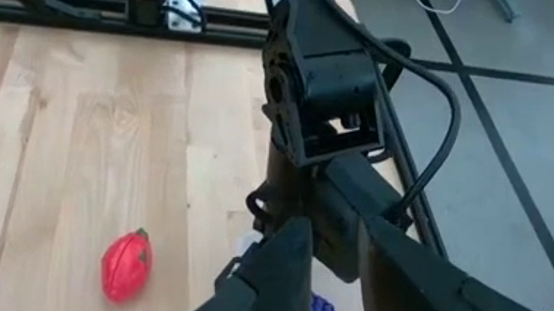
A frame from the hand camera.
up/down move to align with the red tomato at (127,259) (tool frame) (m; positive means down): 0.205
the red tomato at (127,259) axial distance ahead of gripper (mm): 304
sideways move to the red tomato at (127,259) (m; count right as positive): -0.169
